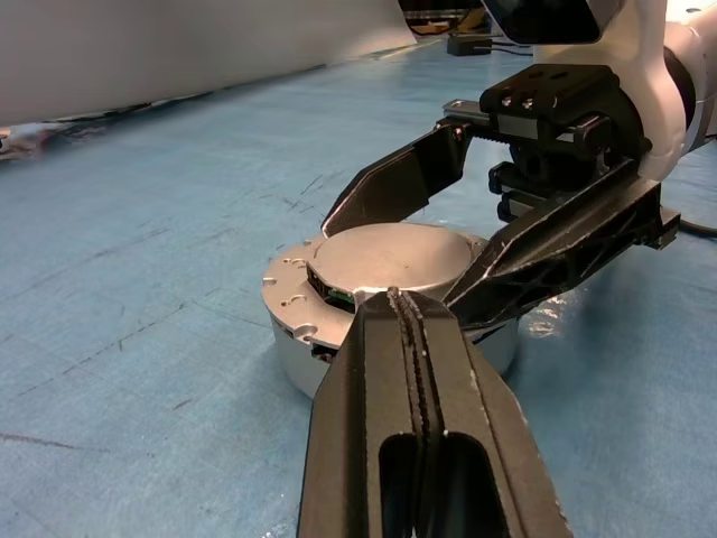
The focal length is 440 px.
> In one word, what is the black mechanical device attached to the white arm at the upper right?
Gripper
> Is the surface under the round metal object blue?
Yes, it is blue.
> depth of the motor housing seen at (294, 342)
145 mm
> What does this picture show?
A robot arm's black two-fingered gripper reaches toward a round silver metal device on a scuffed blue surface, with another dark gripper's closed fingers in the foreground.
